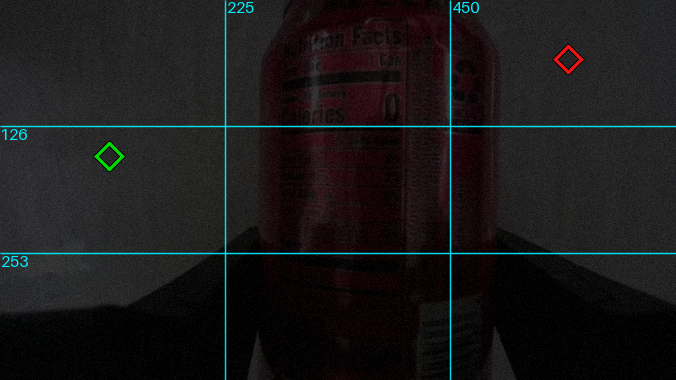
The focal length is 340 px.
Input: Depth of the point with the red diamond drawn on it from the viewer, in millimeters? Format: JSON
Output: {"value_mm": 122}
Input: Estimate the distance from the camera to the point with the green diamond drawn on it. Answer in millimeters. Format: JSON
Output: {"value_mm": 136}
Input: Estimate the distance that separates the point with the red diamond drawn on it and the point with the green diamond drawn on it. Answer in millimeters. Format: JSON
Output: {"value_mm": 179}
